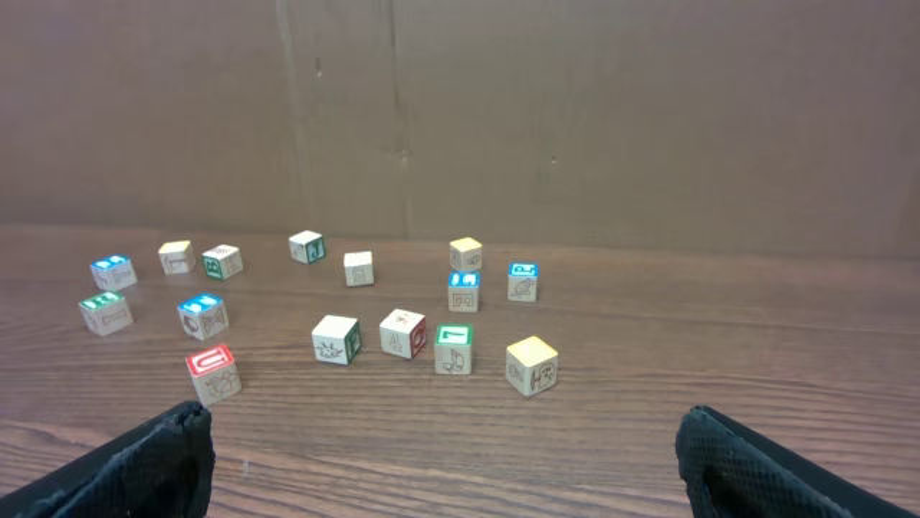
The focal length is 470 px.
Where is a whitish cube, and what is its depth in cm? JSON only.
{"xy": [104, 308], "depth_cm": 44.8}
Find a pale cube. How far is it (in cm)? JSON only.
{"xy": [532, 359], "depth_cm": 35.8}
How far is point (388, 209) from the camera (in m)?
0.644
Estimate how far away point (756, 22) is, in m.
0.482
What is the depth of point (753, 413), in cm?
34.3
